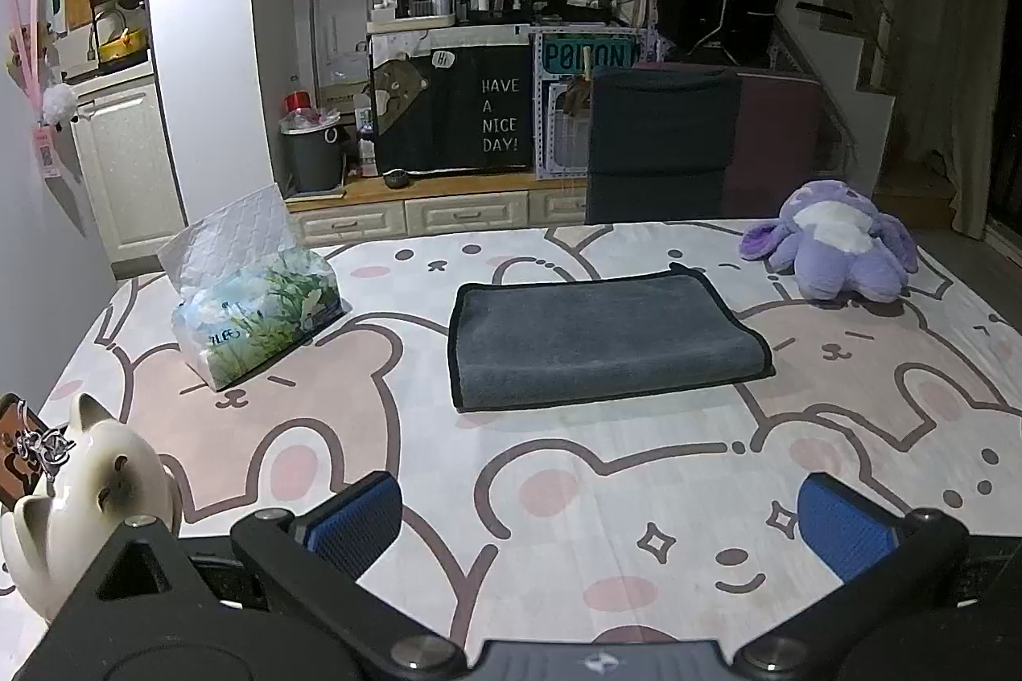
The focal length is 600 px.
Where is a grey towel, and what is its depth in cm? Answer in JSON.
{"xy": [652, 333], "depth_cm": 60.3}
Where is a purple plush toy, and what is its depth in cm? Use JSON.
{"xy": [835, 242], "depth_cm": 68.6}
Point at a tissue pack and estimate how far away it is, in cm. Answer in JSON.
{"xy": [277, 300], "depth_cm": 53.4}
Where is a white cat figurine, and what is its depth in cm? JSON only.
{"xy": [111, 478], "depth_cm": 31.0}
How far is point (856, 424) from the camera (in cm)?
52.2
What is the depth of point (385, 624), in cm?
6.6
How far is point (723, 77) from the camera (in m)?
1.347
